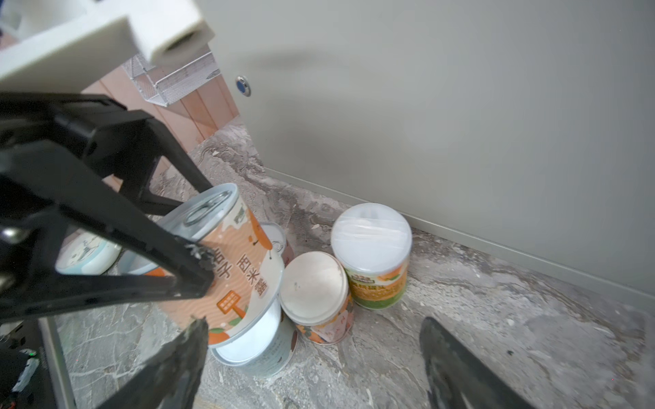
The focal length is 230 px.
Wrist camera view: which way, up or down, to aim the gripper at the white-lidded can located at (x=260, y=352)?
down
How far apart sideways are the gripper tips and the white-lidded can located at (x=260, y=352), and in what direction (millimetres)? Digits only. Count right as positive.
-42
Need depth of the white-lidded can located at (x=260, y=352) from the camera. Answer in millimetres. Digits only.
197
